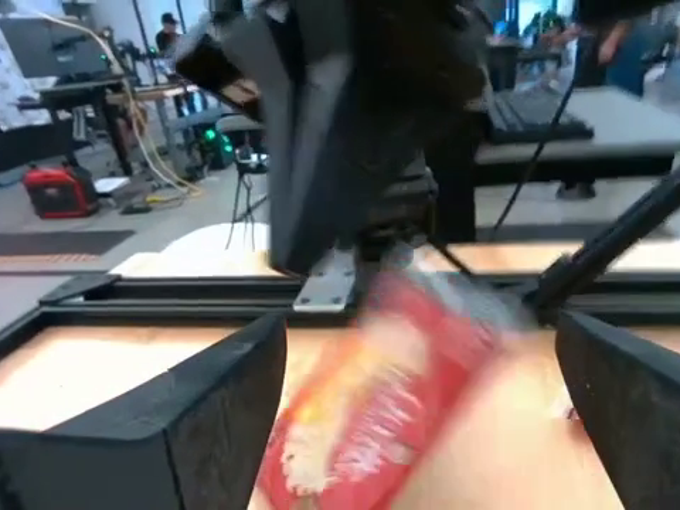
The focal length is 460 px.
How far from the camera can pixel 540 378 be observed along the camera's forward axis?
0.33m

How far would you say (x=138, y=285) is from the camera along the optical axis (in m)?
0.53

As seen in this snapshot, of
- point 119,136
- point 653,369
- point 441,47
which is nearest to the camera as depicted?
point 653,369

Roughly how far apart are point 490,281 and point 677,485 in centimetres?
37.0

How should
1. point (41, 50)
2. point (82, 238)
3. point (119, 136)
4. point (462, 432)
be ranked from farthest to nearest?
point (119, 136) > point (41, 50) > point (82, 238) > point (462, 432)

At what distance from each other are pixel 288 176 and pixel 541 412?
260mm

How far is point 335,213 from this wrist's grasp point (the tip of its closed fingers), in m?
0.05

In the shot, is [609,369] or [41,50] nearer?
[609,369]

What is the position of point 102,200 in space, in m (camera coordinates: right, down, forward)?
(-1.928, -0.446, 3.936)

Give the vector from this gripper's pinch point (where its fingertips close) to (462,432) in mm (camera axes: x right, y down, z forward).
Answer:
(61, 97, 187)

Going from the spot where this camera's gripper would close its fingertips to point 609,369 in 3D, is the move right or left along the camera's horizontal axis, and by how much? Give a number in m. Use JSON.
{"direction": "right", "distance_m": 0.030}

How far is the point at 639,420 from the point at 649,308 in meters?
0.37

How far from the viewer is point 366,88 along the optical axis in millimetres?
133

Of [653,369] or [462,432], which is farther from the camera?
[462,432]

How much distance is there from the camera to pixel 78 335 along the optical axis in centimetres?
48.2

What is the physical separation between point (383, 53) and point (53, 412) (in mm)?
387

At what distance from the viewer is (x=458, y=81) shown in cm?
13.7

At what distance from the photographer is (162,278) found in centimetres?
53.5

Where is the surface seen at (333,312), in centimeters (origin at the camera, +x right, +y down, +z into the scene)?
(-0.5, 5.2, 41.8)

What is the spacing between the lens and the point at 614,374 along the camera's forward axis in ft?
0.26

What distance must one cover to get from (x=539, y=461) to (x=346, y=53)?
0.840ft

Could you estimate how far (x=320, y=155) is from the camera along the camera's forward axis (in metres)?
0.13

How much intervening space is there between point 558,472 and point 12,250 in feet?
12.62

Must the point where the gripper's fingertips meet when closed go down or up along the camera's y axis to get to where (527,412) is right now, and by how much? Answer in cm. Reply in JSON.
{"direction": "down", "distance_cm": 8.8}

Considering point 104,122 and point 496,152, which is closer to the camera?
point 496,152

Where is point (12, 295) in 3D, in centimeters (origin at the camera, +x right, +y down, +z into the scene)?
(-177.1, 22.0, 264.4)

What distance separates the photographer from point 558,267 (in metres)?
0.38
